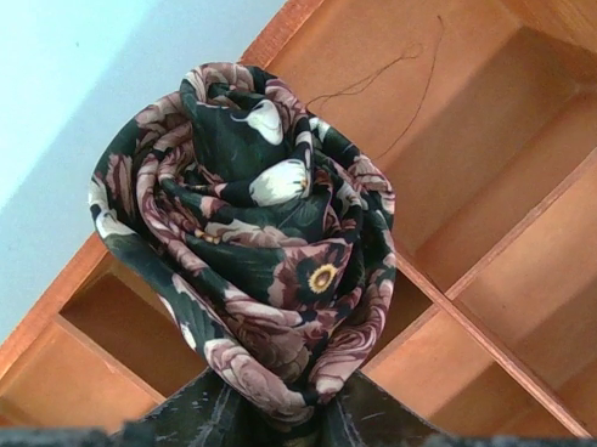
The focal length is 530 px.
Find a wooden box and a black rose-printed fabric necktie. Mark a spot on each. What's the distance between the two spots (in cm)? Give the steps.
Wooden box: at (592, 312), depth ~ 20.0 cm
Black rose-printed fabric necktie: at (242, 201), depth ~ 10.7 cm
Difference across the image ~ 13.0 cm
Depth difference = 20.0 - 10.7 = 9.3 cm
Distance = sqrt(difference across the image**2 + depth difference**2) = sqrt(13.0**2 + 9.3**2) = 16.0 cm
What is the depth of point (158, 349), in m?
0.184
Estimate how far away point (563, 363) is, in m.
0.206
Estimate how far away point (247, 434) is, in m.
0.110
